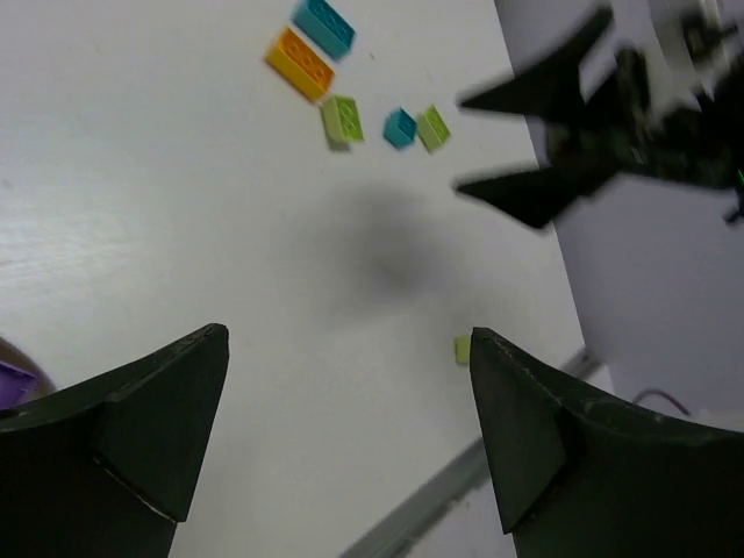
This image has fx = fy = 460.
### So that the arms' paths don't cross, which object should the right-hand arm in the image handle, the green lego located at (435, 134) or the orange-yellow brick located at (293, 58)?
the green lego

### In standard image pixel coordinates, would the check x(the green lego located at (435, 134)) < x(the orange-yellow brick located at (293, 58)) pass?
no

